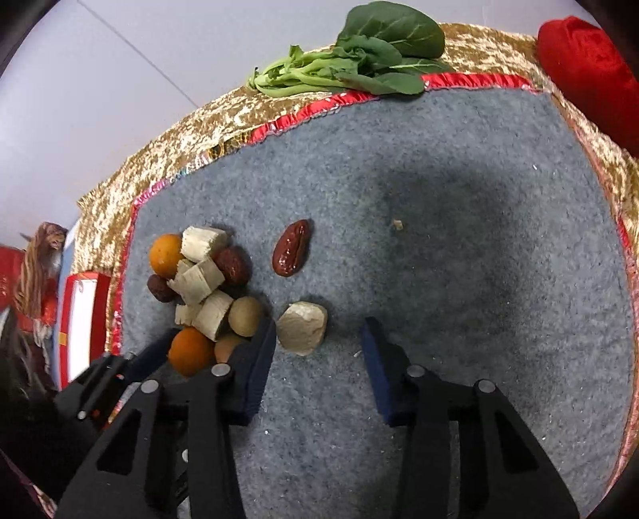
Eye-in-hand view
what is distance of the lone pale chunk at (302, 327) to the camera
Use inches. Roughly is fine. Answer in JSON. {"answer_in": 5}
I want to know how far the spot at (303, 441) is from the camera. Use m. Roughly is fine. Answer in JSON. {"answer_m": 0.10}
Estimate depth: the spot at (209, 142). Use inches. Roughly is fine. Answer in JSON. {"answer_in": 8}
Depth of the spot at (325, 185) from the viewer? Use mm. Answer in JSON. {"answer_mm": 139}
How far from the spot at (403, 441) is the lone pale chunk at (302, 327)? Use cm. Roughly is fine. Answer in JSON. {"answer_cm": 8}
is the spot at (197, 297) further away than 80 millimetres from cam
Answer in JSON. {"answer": true}
